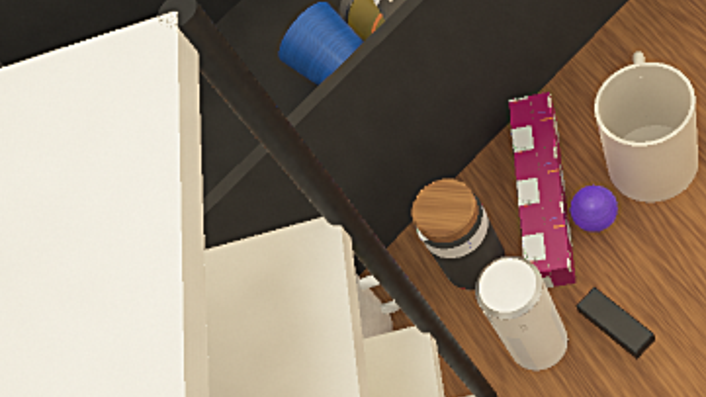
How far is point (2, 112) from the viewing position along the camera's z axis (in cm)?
38.4

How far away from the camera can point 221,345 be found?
0.500 metres

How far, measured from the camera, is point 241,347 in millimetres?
495

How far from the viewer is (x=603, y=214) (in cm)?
80.7

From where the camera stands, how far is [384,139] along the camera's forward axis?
2.677 feet

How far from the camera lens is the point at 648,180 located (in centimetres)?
80.0
